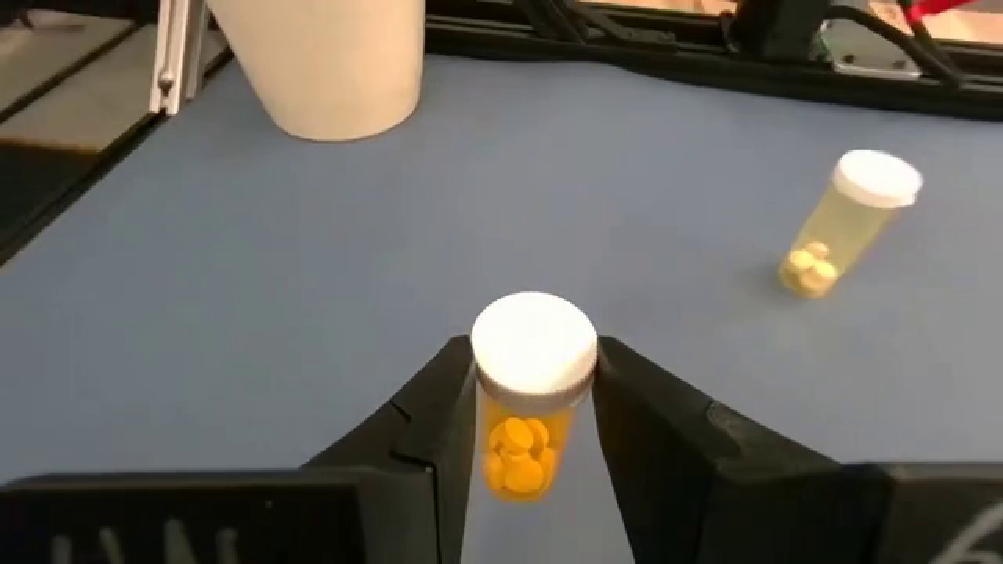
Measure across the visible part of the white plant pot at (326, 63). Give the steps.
Actual span ≈ 9.8 cm
Edge pixels: (243, 70), (422, 70)
Span in pixels = 422 − 243 = 179 px
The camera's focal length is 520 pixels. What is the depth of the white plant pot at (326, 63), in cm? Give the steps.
Depth = focal length × actual span ÷ span in pixels = 520 × 9.8 ÷ 179 = 28.5 cm
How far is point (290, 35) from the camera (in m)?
0.245
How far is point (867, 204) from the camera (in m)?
0.190
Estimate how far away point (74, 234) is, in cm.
24.5
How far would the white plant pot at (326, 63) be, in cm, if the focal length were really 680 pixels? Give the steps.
Depth = focal length × actual span ÷ span in pixels = 680 × 9.8 ÷ 179 = 37.2 cm
